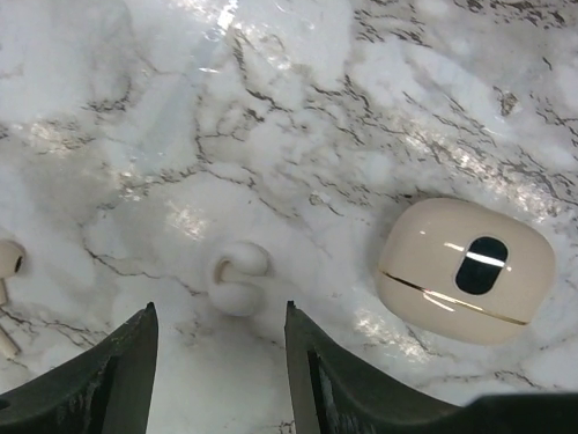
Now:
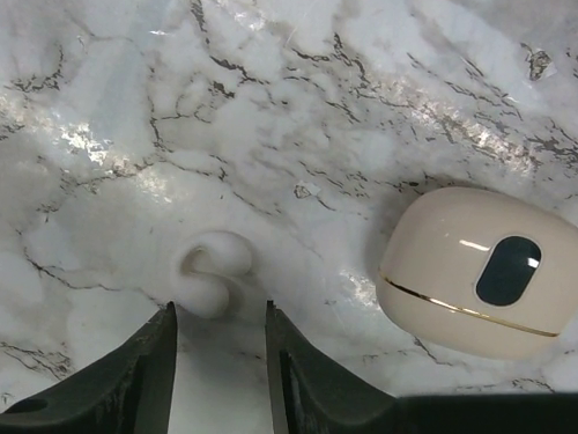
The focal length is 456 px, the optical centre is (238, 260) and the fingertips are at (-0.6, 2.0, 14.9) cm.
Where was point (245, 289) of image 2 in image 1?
[266, 284]
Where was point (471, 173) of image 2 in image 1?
[455, 188]
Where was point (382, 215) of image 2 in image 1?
[381, 222]
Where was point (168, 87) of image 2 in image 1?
[211, 112]
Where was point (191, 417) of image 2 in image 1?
[211, 396]
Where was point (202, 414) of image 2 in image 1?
[222, 394]
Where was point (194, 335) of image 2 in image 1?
[220, 319]
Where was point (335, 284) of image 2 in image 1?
[342, 278]
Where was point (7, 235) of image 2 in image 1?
[70, 227]
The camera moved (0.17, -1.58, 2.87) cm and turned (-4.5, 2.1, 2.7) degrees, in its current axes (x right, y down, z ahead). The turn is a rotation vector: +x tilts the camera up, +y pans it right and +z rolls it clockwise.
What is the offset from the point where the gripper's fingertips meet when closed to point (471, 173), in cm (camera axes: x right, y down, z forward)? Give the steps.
In image 1: (455, 188)
Lens distortion: small
Without the rotation = (455, 188) rotated by (4.5, -2.1, -2.7) degrees = (434, 142)
Shift in x = 434 − 471 = -37 px
Pixels from centre = 434 − 238 = 196 px
Depth = (focal length × move right − pixels from centre × move ahead) ÷ shift = (456 × 0.17 − 196 × 2.87) ÷ (-37) = (77.52 − 562.52) ÷ (-37) = -485 ÷ (-37) = 13.1 cm
Right of the camera = (x − centre x) × depth ÷ focal length = (471 − 238) × 13.1 ÷ 456 = 6.7 cm
Down from the camera = (y − centre y) × depth ÷ focal length = (173 − 260) × 13.1 ÷ 456 = -2.5 cm
Offset = (right, down, depth) − fingertips = (6.7, -2.5, 13.1) − (-0.6, 2.0, 14.9) = (7.3, -4.5, -1.8) cm
Is that point where the fingertips would close? no
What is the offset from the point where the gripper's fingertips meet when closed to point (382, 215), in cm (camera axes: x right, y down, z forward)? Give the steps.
In image 1: (381, 222)
Lens distortion: small
Without the rotation = (381, 222) rotated by (4.5, -2.1, -2.7) degrees = (361, 180)
Shift in y = 180 − 215 = -35 px
Pixels from centre = 180 − 260 = -80 px
Depth = (focal length × move down − pixels from centre × move ahead) ÷ shift = (456 × (-1.58) − (-80) × 2.87) ÷ (-35) = (-720.48 − (-229.6)) ÷ (-35) = -490.88 ÷ (-35) = 14.0 cm
Right of the camera = (x − centre x) × depth ÷ focal length = (382 − 238) × 14.0 ÷ 456 = 4.4 cm
Down from the camera = (y − centre y) × depth ÷ focal length = (215 − 260) × 14.0 ÷ 456 = -1.4 cm
Offset = (right, down, depth) − fingertips = (4.4, -1.4, 14.0) − (-0.6, 2.0, 14.9) = (5.0, -3.4, -0.9) cm
Is that point where the fingertips would close? no
